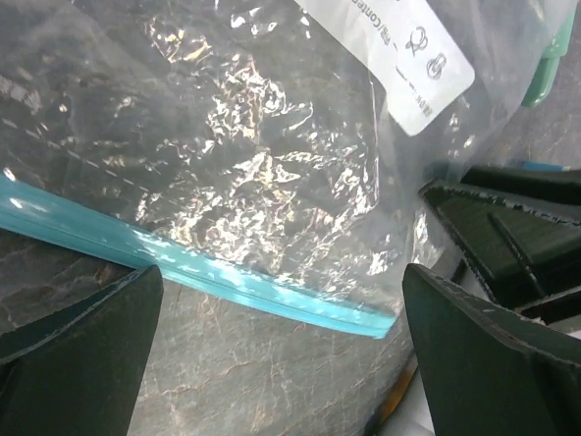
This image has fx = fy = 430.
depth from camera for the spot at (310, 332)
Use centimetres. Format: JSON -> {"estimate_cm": 22.3}
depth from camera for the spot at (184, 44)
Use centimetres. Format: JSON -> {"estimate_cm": 13.9}
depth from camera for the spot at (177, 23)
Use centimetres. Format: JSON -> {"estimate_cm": 13.6}
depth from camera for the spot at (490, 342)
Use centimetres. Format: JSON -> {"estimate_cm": 8.6}
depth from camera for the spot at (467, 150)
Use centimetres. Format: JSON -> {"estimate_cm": 24.9}
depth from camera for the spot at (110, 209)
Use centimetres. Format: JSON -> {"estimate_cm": 13.5}
